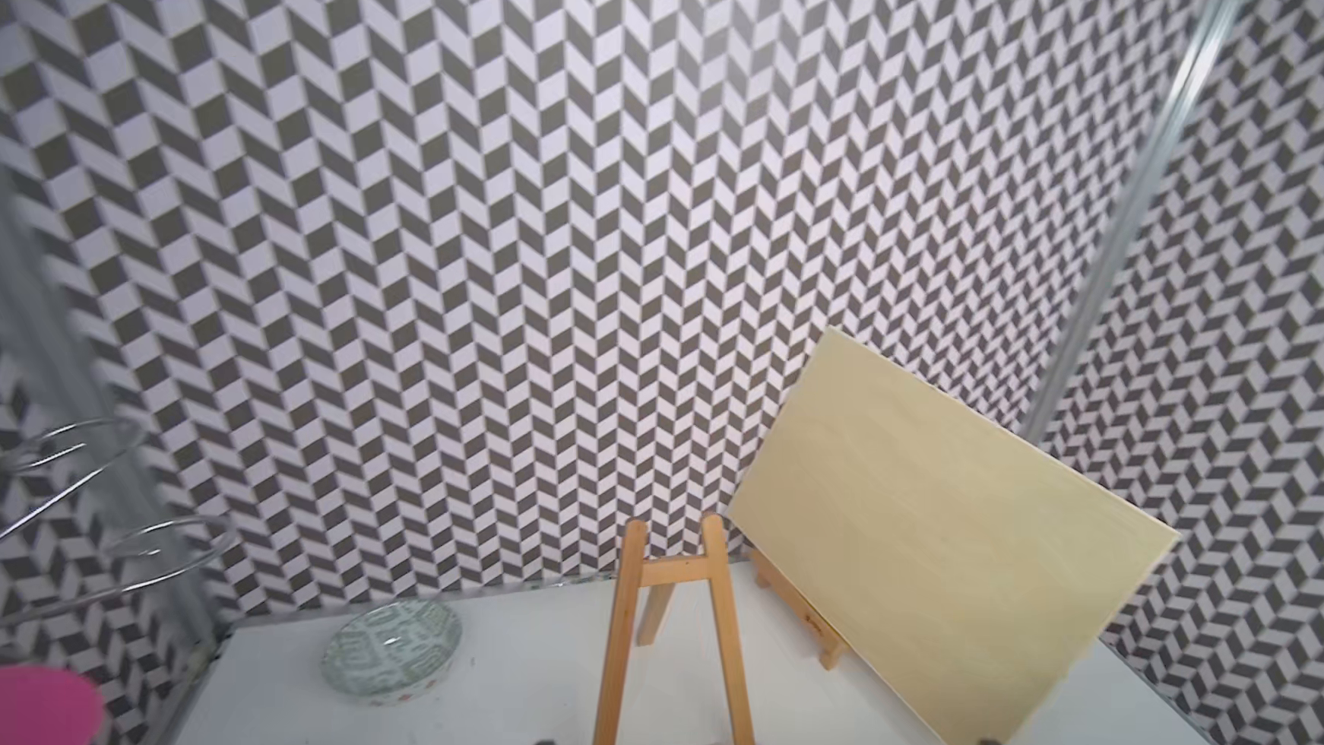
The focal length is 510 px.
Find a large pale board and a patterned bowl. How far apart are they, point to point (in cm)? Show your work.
Large pale board: pixel (964, 556), depth ≈ 52.5 cm
Patterned bowl: pixel (391, 654), depth ≈ 57.2 cm
Gap in the image plane ≈ 63.1 cm
Depth gap = 57.2 - 52.5 = 4.7 cm
Distance = √(gap in the image plane² + depth gap²) = √(63.1² + 4.7²) = 63.3 cm
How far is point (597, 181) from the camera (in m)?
0.529
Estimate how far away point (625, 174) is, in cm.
53.5
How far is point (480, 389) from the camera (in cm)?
59.7
